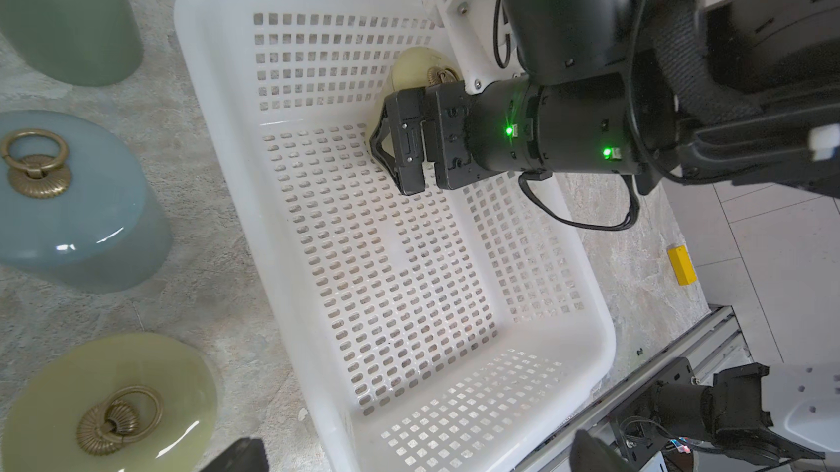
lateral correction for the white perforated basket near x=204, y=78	left
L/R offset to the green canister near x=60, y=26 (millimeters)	left: 225
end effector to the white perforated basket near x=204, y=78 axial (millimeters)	156
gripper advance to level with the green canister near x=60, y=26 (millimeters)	183
